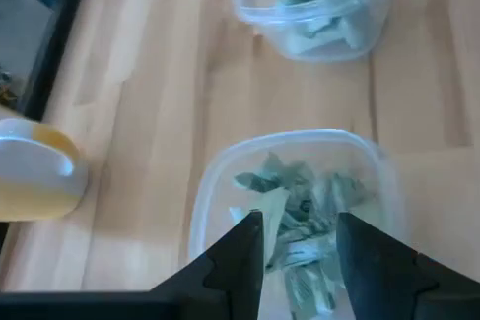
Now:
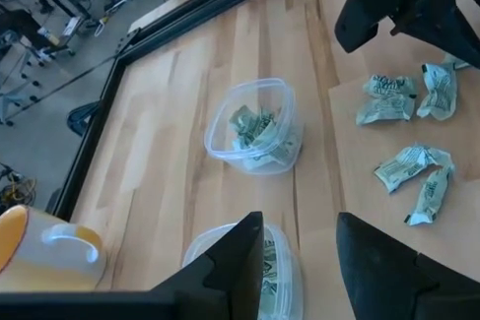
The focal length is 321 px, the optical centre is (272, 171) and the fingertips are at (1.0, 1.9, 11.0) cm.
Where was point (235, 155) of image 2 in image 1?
[275, 17]
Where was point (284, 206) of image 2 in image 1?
[353, 109]
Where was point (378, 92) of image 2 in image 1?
out of view
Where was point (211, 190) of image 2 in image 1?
[234, 85]
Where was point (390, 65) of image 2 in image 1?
out of view
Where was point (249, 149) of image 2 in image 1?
[304, 5]
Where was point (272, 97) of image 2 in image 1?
out of view
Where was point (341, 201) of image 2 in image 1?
[458, 107]
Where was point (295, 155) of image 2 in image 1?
[374, 34]
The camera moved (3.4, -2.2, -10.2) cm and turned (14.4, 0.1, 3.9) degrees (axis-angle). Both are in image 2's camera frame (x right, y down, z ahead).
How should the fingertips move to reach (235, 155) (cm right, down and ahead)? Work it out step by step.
Same point in image 1: (275, 17)
Lens distortion: small
With the camera's turn undone = (275, 17) rotated by (-14.4, -0.1, -3.9) degrees = (267, 107)
Disparity in y = 107 - 155 = -48 px
Pixels from centre = 107 - 171 = -64 px
Depth = (focal length × move down - pixels from centre × move ahead) / disparity = (321 × (-2.2) - (-64) × (-10.2)) / (-48) = (-706.2 - 652.8) / (-48) = -1359 / (-48) = 28.3 cm
Right of the camera = (x - centre x) × depth / focal length = (235 - 272) × 28.3 / 321 = -3.3 cm
Down from the camera = (y - centre y) × depth / focal length = (155 - 171) × 28.3 / 321 = -1.4 cm
From the fingertips = (right, down, depth) - fingertips = (-3.3, -1.4, 28.3) - (1.0, 1.9, 11.0) = (-4.3, -3.3, 17.3) cm
Between the fingers? no
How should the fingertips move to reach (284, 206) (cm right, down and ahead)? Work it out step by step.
Same point in image 1: (353, 109)
Lens distortion: small
With the camera's turn undone = (353, 109) rotated by (-14.4, -0.1, -3.9) degrees = (349, 185)
Disparity in x = 349 - 284 = 65 px
Pixels from centre = 349 - 272 = 77 px
Depth = (focal length × move right - pixels from centre × move ahead) / disparity = (321 × 3.4 - 77 × (-10.2)) / 65 = (1091.4 - (-785.4)) / 65 = 1876.8 / 65 = 28.9 cm
Right of the camera = (x - centre x) × depth / focal length = (284 - 272) × 28.9 / 321 = 1.1 cm
Down from the camera = (y - centre y) × depth / focal length = (206 - 171) × 28.9 / 321 = 3.2 cm
From the fingertips = (right, down, depth) - fingertips = (1.1, 3.2, 28.9) - (1.0, 1.9, 11.0) = (0.1, 1.3, 17.9) cm
Between the fingers? no
